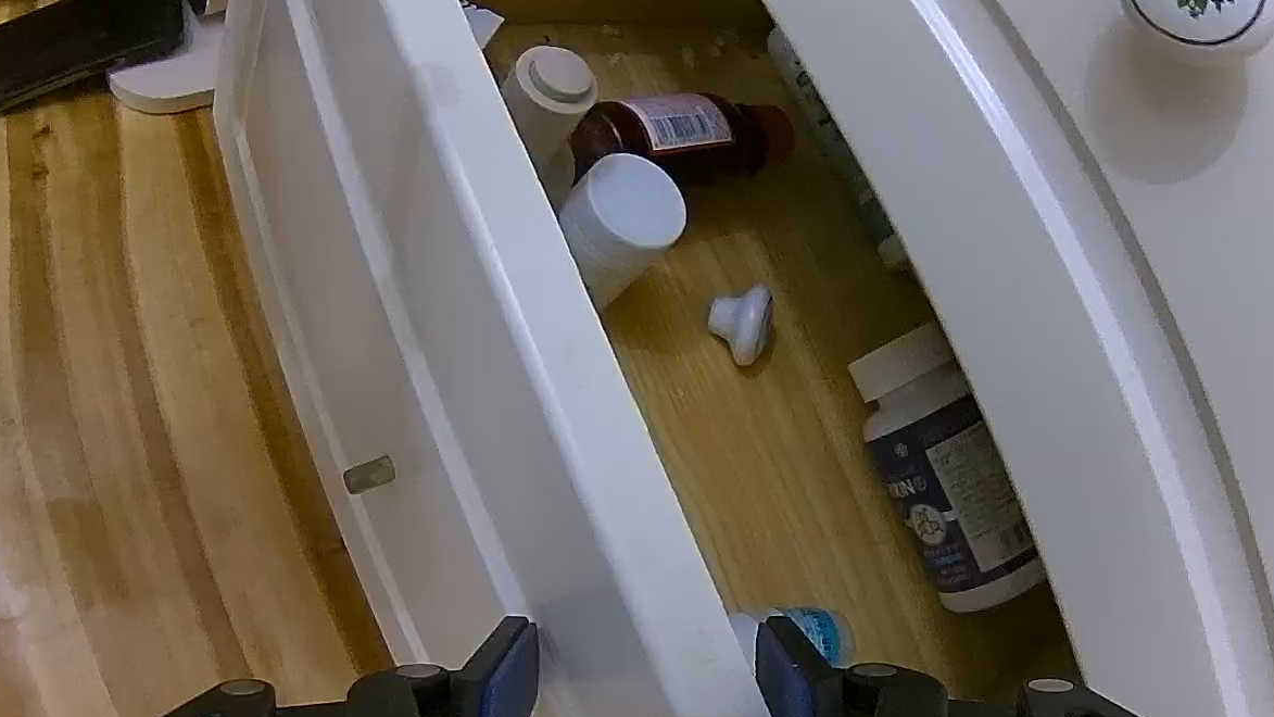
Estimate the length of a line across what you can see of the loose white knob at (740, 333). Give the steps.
Physical size ~ 2.7 cm
Edge pixels: (740, 294), (740, 367)
Size in the image = 367 - 294 = 73 px
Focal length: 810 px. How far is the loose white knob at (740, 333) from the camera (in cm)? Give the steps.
Distance = focal length * physical size / size in the image = 810 * 2.7 / 73 = 30.0 cm
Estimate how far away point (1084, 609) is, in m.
0.162
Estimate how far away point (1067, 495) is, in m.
0.159
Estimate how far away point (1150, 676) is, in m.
0.151
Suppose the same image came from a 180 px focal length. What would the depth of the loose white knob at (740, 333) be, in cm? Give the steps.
Distance = focal length * physical size / size in the image = 180 * 2.7 / 73 = 6.7 cm
